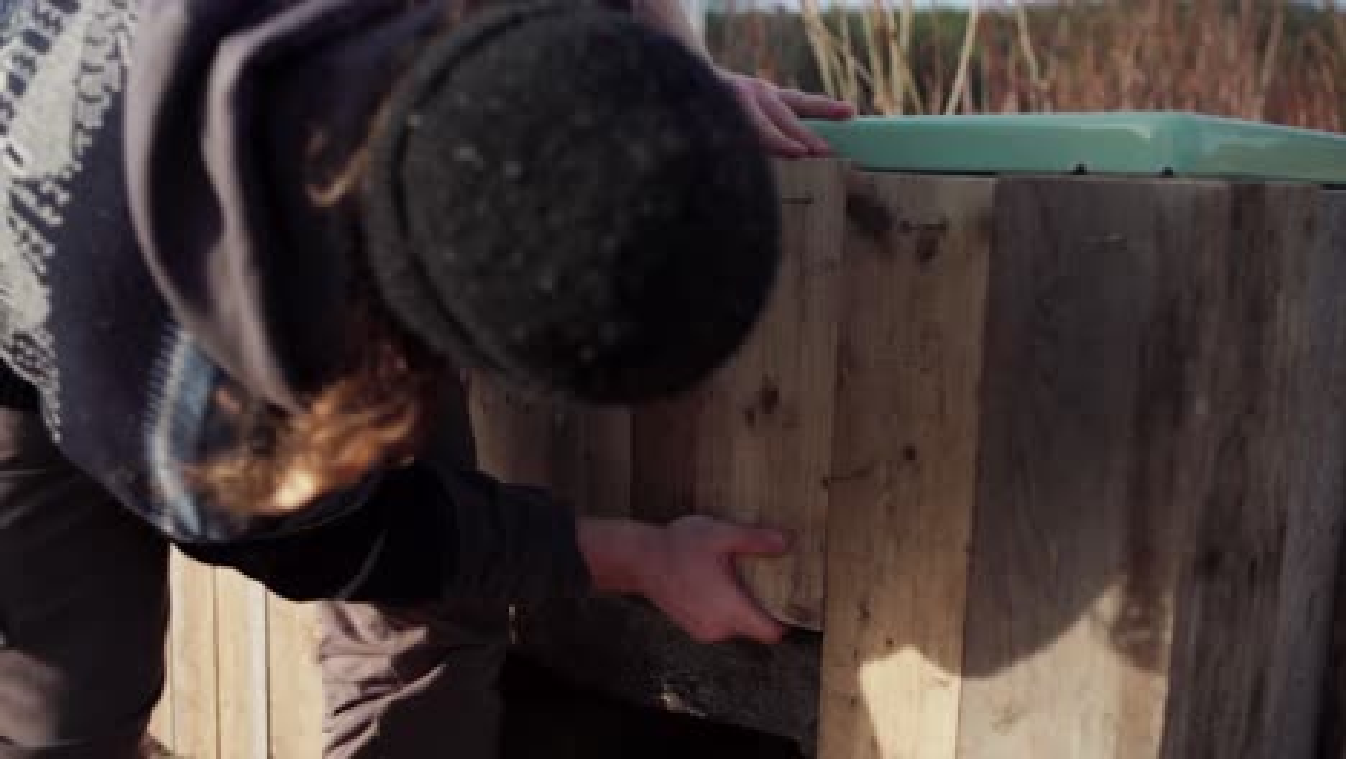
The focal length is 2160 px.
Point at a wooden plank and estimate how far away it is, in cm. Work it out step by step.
Location: (763, 409)
Opposite edges: (752, 587), (815, 162)
Span in the image = sqrt((815 - 752)^2 + (587 - 162)^2) = 430 px
Real span ≈ 34.0 cm
Depth = focal length * real span / span in the image = 2160 * 34.0 / 430 = 170.8 cm
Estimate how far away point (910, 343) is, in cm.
159.4
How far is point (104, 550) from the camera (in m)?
1.647
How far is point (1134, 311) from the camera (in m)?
1.494
